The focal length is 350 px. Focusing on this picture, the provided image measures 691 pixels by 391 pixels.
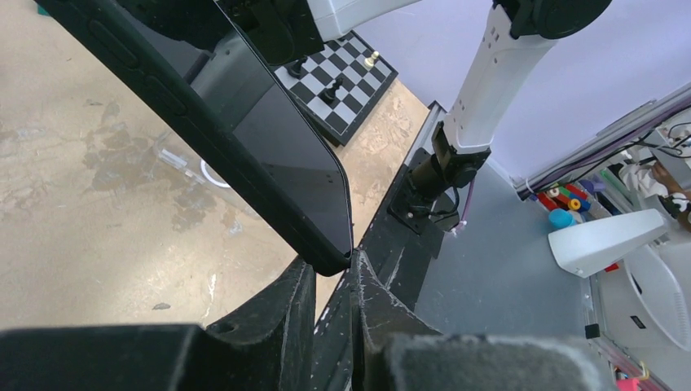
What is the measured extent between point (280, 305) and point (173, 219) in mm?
330

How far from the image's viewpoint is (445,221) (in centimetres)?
60.9

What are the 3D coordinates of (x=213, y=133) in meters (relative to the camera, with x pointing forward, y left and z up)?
(0.092, 0.037, 0.017)

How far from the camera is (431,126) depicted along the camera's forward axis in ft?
2.526

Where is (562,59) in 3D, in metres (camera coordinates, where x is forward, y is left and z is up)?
(0.673, -0.412, 0.271)

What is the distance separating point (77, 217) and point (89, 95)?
0.148 metres

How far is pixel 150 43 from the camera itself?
80mm

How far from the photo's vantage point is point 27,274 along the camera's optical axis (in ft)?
0.926

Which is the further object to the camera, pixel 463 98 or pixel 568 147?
pixel 568 147

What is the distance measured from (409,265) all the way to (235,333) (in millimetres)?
472

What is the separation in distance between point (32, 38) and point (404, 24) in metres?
0.618

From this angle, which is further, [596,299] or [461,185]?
[596,299]

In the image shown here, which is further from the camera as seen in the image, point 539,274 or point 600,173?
point 600,173

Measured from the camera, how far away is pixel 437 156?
1.776 ft

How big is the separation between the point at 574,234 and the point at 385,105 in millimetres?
505

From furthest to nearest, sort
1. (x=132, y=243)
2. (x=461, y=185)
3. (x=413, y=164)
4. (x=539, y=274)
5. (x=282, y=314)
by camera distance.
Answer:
(x=539, y=274) → (x=413, y=164) → (x=461, y=185) → (x=132, y=243) → (x=282, y=314)

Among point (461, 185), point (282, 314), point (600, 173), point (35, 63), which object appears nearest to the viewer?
point (282, 314)

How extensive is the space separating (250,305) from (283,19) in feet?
0.766

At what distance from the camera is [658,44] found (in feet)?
1.978

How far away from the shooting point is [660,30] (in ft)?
1.946

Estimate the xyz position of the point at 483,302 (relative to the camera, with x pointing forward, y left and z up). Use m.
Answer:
(0.573, -0.218, -0.171)

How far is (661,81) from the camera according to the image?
63.2 cm

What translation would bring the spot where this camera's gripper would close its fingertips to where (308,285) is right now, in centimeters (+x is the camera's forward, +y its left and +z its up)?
(-4.2, 0.5, -0.2)

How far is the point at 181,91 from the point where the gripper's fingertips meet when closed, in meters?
0.087

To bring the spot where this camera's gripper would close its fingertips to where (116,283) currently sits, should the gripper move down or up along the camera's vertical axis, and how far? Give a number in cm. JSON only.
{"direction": "down", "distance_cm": 5.2}

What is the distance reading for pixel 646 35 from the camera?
603mm

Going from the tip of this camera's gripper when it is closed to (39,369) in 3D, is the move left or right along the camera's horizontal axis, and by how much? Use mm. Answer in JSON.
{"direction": "left", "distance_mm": 20}
